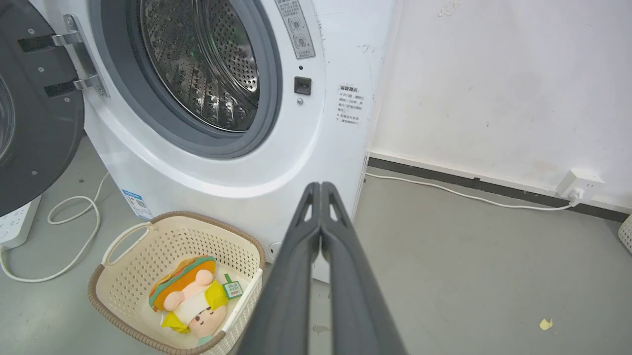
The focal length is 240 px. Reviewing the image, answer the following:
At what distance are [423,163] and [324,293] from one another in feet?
1.914

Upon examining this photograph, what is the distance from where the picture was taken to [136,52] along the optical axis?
0.445 metres

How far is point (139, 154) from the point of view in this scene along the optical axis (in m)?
0.510

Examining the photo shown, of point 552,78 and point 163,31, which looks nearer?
point 163,31

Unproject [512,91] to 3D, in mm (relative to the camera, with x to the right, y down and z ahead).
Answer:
(567, -239, 670)

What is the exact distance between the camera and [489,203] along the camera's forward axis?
32.46 inches

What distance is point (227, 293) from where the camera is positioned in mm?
520

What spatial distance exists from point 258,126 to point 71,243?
2.392ft

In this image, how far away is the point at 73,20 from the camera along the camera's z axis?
1.217 feet

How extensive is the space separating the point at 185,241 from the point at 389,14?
641 mm

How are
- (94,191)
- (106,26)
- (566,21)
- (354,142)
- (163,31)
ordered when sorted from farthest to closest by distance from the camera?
(94,191) → (566,21) → (163,31) → (106,26) → (354,142)

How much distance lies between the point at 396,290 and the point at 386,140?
1.673 ft

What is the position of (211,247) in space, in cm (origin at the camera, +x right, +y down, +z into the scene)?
(-25.6, 18.1, 60.2)

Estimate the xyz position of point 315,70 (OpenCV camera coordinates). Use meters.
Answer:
(0.002, -0.130, 0.301)

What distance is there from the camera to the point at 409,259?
0.666 metres

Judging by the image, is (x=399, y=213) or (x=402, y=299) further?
(x=399, y=213)

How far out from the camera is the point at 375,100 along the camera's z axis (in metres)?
0.284

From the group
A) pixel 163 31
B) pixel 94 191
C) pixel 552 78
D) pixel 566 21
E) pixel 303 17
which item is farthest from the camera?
pixel 94 191

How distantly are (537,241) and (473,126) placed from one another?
40.3 centimetres

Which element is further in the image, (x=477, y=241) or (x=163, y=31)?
(x=477, y=241)

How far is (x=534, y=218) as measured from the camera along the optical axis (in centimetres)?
78.0

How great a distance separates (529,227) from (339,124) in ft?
2.709

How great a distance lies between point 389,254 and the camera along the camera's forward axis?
676mm
